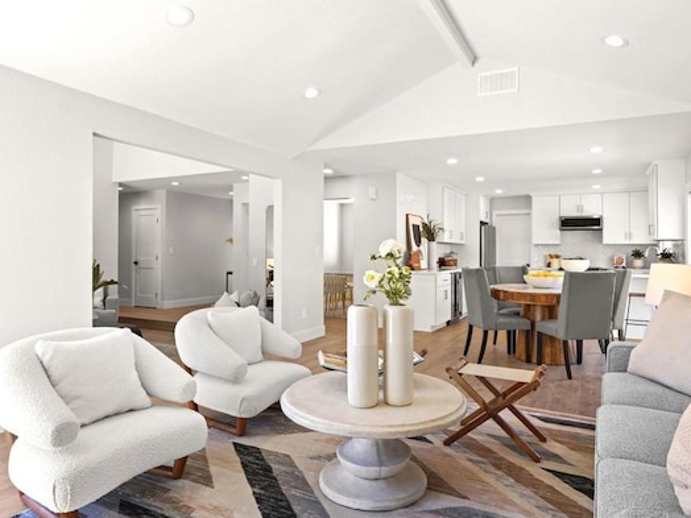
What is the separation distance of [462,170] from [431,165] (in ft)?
2.06

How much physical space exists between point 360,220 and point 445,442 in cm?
483

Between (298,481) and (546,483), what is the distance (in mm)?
1234

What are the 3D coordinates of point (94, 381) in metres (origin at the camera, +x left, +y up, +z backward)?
(1.18, -0.57, -2.35)

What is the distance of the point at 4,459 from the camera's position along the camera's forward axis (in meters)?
2.83

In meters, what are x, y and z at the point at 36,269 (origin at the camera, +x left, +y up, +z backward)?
(2.08, -0.07, -3.38)

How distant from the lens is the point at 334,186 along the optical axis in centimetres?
781

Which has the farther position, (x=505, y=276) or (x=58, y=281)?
(x=505, y=276)

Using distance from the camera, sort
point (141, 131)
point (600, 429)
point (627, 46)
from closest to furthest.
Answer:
point (600, 429), point (627, 46), point (141, 131)

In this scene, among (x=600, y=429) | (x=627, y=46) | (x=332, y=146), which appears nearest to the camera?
(x=600, y=429)

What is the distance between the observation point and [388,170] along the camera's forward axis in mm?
7065

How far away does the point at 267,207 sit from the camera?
8.02m

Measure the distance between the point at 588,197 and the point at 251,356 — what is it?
7209 millimetres

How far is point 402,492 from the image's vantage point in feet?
7.49

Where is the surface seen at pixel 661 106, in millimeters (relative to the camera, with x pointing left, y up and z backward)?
(-2575, 1247, -3984)

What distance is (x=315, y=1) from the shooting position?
3.38 meters

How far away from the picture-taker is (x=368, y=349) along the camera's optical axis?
88.9 inches

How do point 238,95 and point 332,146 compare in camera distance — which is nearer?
point 238,95

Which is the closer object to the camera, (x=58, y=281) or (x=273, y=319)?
(x=58, y=281)

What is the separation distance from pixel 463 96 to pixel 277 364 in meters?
3.11

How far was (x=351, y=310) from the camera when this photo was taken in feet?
7.61

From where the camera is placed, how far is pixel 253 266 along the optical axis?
8.12 meters

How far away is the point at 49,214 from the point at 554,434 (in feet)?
12.0
